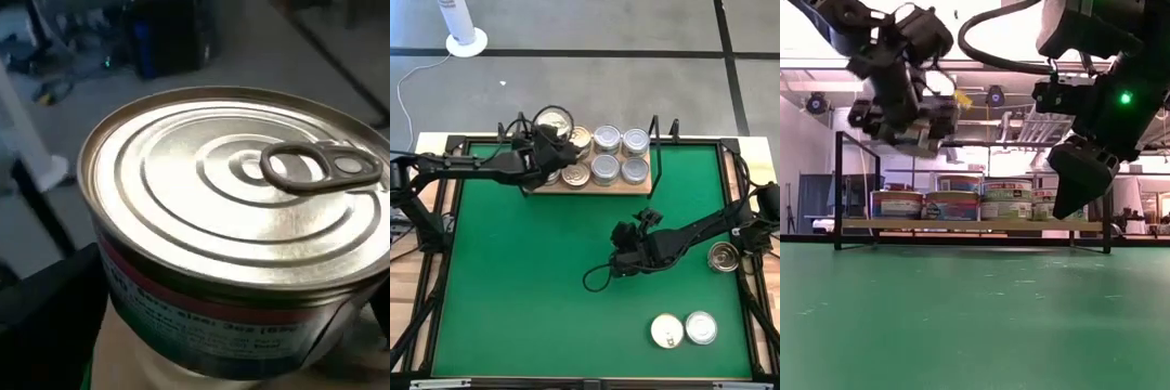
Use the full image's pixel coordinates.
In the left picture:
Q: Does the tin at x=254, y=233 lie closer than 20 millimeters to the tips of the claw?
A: no
